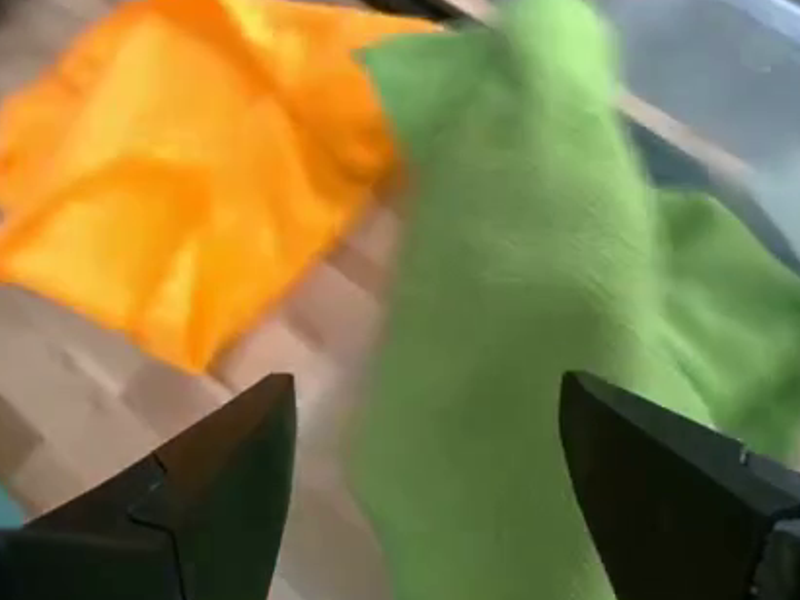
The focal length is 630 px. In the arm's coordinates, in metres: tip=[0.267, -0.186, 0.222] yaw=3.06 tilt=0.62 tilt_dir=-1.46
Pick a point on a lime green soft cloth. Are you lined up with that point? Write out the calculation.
Lime green soft cloth: at (691, 297)
Spot straight below the gripper: (454, 433)
Gap right in the image ≈ 0.106 m
Gap up in the image ≈ 0.057 m
Image right, in the arm's axes = (cos(yaw), sin(yaw)) = (cos(3.06), sin(3.06)) = (-0.997, 0.082)
Image up, in the arm's axes = (-sin(yaw), cos(yaw)) = (-0.082, -0.997)
Move = gap right * image right + gap up * image up = 0.106 * (-0.997, 0.082) + 0.057 * (-0.082, -0.997) = (-0.110, -0.048) m
New position = tip + move = (0.267, -0.186) + (-0.110, -0.048) = (0.157, -0.234) m
Length of the move = sqrt((-0.110)^2 + (-0.048)^2) = 0.120 m
Lined up (within 0.02 m)? 0.120 >= 0.02, so no
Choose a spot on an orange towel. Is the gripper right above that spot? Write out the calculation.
Orange towel: at (191, 152)
Spot straight below the gripper: (454, 433)
Gap right in the image ≈ -0.153 m
Gap up in the image ≈ 0.163 m
Image right, in the arm's axes = (cos(yaw), sin(yaw)) = (cos(3.06), sin(3.06)) = (-0.997, 0.082)
Image up, in the arm's axes = (-sin(yaw), cos(yaw)) = (-0.082, -0.997)
Move = gap right * image right + gap up * image up = -0.153 * (-0.997, 0.082) + 0.163 * (-0.082, -0.997) = (0.139, -0.175) m
New position = tip + move = (0.267, -0.186) + (0.139, -0.175) = (0.406, -0.361) m
Length of the move = sqrt(0.139^2 + (-0.175)^2) = 0.223 m
Lined up (within 0.02 m)? 0.223 >= 0.02, so no
